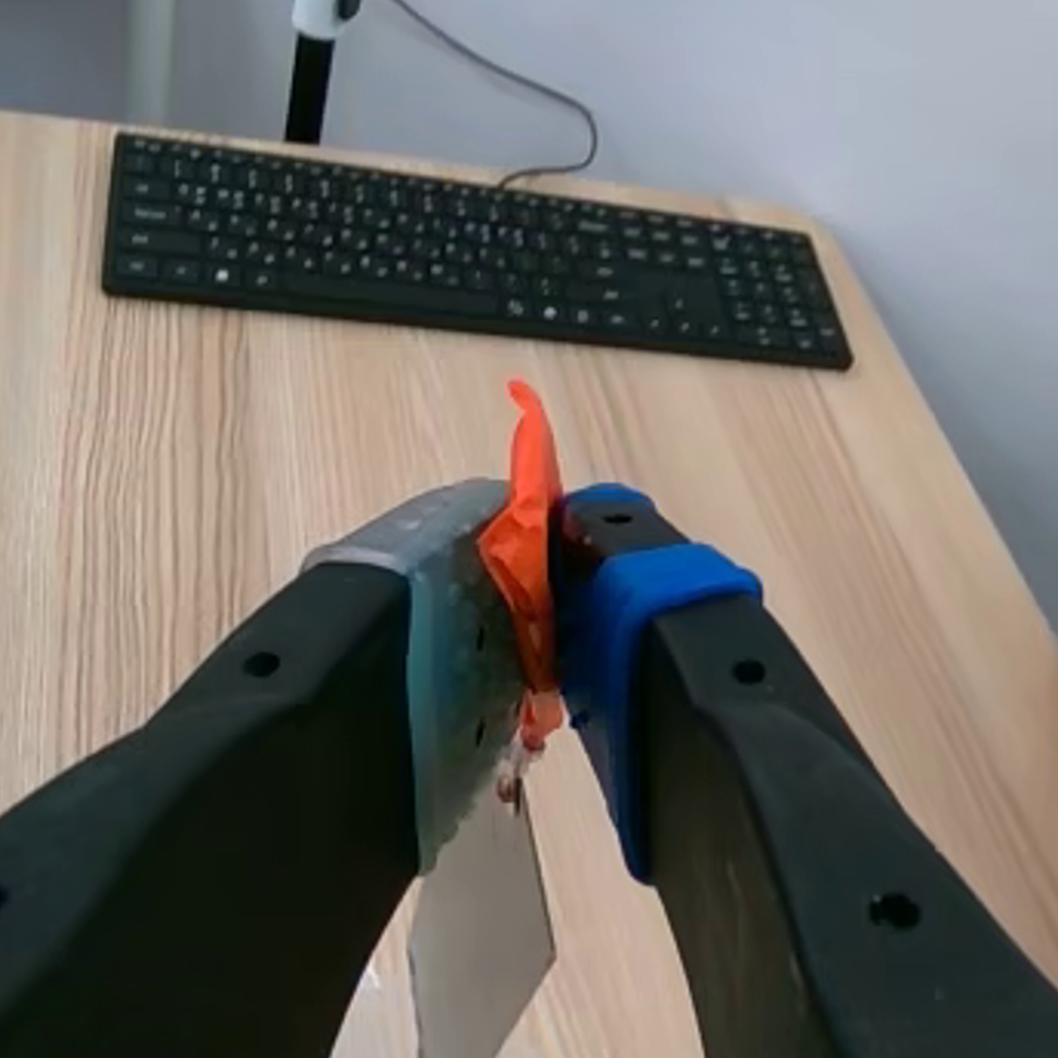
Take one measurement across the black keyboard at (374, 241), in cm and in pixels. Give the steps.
Physical size ≈ 40.5 cm
Edge pixels: (111, 214), (824, 288)
Size in pixels = sqrt((824 - 111)^2 + (288 - 214)^2) = 717 px
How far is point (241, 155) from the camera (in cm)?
65.0
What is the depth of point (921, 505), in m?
0.664
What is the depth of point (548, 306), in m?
0.656
